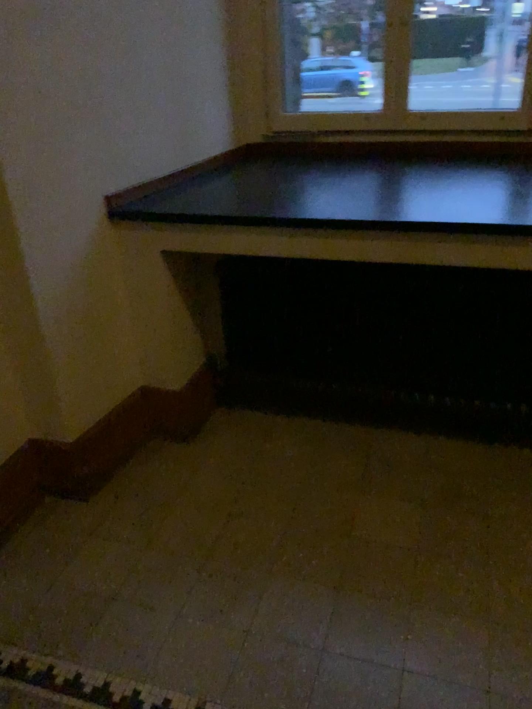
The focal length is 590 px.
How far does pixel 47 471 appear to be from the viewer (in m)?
2.03

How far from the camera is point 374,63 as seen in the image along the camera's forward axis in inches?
96.3

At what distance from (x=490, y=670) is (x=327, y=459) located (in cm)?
89

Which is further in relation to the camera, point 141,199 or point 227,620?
point 141,199

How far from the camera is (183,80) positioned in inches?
88.3

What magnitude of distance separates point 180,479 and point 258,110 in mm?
1655

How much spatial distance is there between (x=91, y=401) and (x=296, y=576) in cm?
91

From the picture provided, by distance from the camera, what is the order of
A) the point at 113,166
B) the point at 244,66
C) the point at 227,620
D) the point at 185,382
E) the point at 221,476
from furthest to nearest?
the point at 244,66
the point at 185,382
the point at 221,476
the point at 113,166
the point at 227,620

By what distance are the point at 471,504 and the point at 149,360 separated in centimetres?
124

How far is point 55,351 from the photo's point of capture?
6.09 feet

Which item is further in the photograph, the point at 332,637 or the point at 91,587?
the point at 91,587

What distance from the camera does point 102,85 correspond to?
1.86 m

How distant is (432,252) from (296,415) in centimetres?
98

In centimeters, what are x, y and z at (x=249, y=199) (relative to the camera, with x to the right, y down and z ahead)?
(-7, -64, 258)

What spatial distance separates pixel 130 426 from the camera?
2.22m

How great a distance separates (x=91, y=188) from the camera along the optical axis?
1.89m

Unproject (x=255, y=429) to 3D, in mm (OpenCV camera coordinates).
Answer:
(-40, 332, 2379)

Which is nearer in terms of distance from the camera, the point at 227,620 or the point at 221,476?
the point at 227,620

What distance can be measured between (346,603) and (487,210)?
1.25 metres

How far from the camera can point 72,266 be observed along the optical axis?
1.87 metres

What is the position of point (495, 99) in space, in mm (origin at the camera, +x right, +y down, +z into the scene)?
(921, -985, 2359)

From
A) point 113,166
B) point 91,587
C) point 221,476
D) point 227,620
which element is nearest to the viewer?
point 227,620

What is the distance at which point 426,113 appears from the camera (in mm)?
2463
